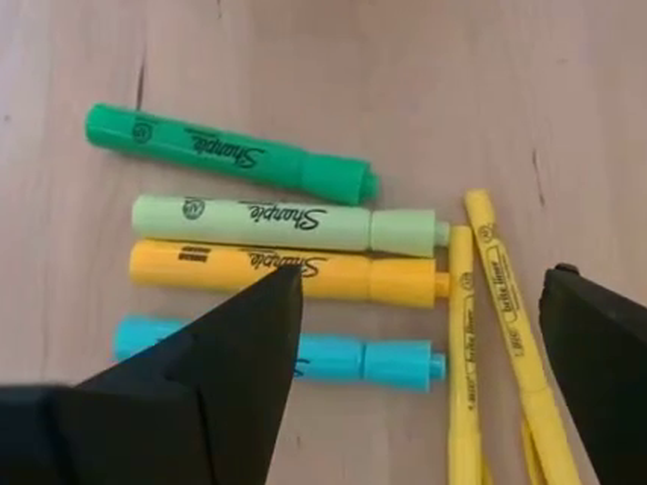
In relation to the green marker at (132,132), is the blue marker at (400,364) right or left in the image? Right
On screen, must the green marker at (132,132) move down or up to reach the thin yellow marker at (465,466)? Down
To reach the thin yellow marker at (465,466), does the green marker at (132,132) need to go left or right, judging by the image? Right
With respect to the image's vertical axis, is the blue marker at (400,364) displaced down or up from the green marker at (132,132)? Down
